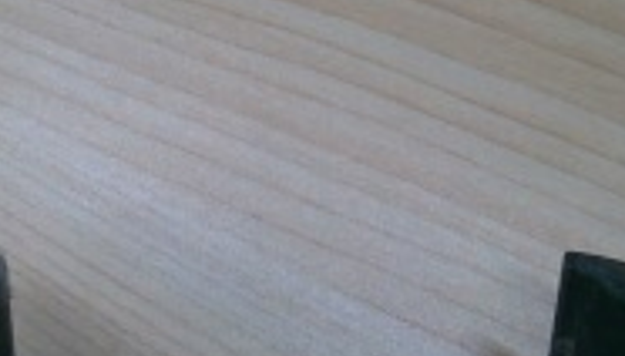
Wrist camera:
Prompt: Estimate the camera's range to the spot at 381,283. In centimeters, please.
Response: 12.6

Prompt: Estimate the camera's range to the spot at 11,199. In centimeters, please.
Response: 12.6

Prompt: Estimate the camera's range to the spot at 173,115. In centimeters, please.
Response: 14.1

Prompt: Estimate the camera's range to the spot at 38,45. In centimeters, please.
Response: 14.7

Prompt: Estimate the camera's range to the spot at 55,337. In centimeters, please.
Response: 11.3

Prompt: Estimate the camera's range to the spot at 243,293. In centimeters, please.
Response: 12.2

